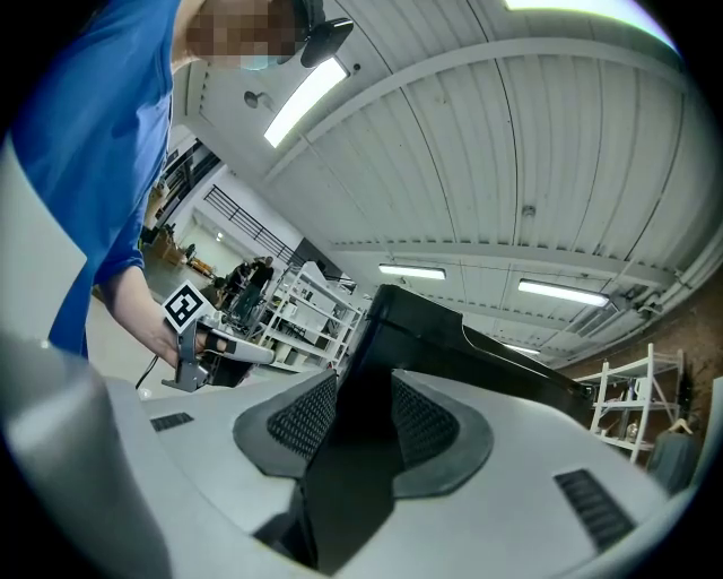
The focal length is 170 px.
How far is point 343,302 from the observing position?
3773 mm

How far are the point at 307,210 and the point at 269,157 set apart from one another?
1.192 metres

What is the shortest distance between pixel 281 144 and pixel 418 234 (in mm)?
2318

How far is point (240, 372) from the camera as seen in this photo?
23.8 cm

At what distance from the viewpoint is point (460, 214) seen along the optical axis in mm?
1727

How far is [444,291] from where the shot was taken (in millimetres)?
3498

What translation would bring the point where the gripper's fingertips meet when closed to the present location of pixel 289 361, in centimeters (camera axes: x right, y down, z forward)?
(-147.3, 137.3, 292.0)

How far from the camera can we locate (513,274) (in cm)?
204.1

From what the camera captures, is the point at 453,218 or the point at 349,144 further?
the point at 453,218

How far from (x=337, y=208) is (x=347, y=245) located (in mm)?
990

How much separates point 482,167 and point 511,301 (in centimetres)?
254.3

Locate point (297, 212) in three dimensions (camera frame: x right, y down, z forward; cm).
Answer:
(-137.6, -155.1, 316.0)

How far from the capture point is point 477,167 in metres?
1.184

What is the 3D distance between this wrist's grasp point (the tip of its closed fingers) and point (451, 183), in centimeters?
195.9

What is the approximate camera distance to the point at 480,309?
3280 millimetres

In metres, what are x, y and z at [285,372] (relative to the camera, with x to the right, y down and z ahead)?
(-1.581, 1.661, 2.982)

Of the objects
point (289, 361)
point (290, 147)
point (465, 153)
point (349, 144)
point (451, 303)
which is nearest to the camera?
point (465, 153)

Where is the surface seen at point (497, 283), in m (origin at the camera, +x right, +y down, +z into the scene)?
(2.167, -0.084, 2.390)

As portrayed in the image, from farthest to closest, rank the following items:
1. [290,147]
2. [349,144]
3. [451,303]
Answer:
[451,303]
[290,147]
[349,144]

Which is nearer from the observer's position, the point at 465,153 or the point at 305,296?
the point at 465,153

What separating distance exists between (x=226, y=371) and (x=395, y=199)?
2252 millimetres

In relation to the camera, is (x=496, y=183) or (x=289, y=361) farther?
(x=289, y=361)

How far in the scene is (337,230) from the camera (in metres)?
3.248

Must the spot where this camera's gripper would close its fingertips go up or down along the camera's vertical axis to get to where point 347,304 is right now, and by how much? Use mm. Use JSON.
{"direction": "down", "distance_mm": 320}

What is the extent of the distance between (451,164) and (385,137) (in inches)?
26.54

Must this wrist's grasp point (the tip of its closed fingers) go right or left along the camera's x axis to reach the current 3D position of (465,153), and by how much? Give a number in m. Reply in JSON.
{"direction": "right", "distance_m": 0.880}

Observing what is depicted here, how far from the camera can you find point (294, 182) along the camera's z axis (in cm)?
243.4
